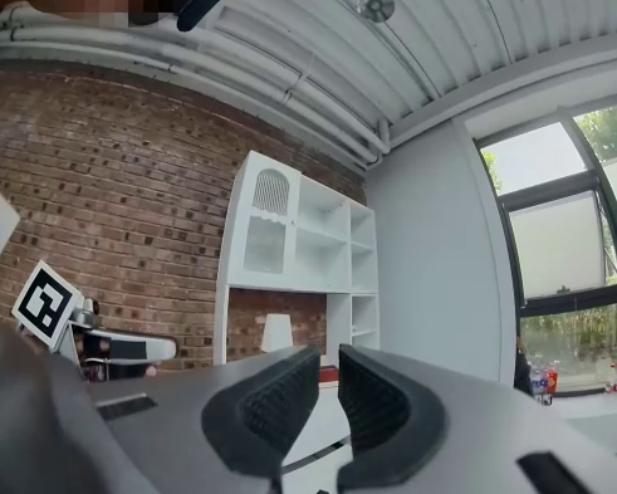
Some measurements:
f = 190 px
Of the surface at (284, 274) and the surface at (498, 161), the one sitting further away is the surface at (498, 161).
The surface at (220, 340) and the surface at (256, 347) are 15.1 in apart.
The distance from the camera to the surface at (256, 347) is 40.6 in.
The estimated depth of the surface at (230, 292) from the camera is 40.5 in.
